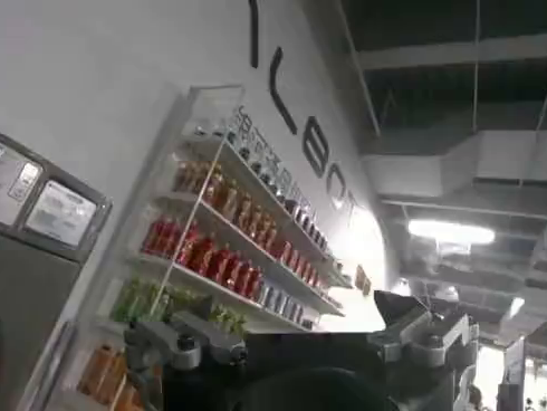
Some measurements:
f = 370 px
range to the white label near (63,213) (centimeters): 64
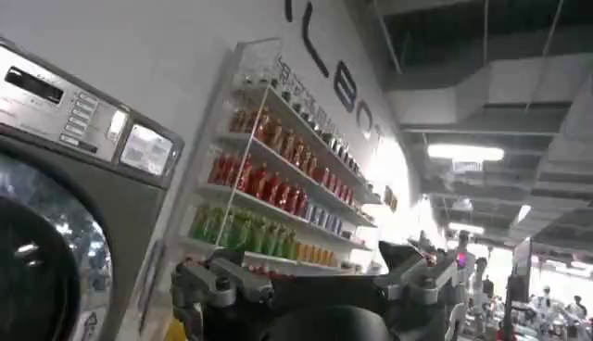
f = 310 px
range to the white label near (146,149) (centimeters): 67
